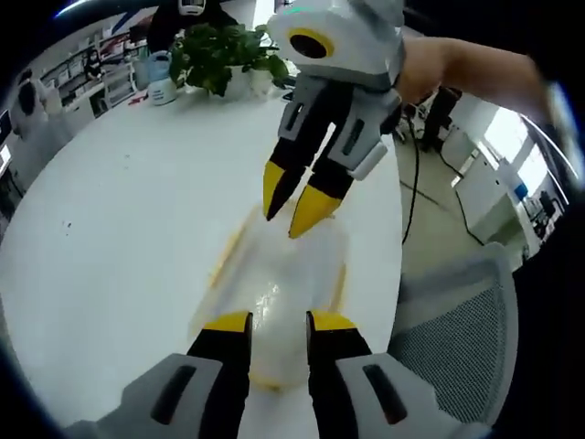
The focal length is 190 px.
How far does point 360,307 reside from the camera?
22.2 centimetres

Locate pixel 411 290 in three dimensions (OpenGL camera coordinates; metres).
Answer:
(0.187, -0.104, -0.238)

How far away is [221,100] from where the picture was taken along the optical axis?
523 millimetres

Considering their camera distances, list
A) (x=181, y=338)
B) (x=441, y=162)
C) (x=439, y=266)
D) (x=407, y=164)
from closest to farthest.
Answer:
(x=181, y=338) < (x=439, y=266) < (x=407, y=164) < (x=441, y=162)

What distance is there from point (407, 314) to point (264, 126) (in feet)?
1.609

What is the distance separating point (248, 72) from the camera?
1.474ft

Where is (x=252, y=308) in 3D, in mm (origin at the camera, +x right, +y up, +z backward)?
(-42, -101, -206)

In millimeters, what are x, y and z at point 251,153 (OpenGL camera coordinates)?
(-74, 137, -366)

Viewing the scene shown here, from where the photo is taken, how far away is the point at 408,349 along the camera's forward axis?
0.187 metres

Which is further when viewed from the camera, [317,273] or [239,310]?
[317,273]

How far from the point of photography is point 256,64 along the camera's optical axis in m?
0.423

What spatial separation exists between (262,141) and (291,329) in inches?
14.36

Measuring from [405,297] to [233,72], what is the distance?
0.684 metres

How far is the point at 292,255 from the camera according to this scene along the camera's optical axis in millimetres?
254

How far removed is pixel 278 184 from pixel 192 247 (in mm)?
158

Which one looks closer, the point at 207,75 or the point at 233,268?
the point at 233,268

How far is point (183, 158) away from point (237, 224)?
0.661ft

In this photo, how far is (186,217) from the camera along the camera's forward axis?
0.261m

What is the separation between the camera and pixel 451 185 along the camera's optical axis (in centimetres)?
191.1

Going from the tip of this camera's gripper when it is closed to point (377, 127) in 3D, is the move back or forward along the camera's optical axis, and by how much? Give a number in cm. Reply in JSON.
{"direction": "back", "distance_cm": 2.2}

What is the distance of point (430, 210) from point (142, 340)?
2.092 m

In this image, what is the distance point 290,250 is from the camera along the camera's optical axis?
0.258 meters

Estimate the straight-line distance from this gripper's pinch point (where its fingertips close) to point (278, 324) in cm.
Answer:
10.1

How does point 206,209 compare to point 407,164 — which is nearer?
point 206,209

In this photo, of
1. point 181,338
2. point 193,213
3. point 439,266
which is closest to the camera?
point 181,338

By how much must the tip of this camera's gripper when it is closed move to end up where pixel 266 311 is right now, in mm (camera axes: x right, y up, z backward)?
(-23, -53, -83)

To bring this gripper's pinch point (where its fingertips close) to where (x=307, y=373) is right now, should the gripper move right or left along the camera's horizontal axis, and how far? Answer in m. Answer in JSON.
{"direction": "right", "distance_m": 0.024}
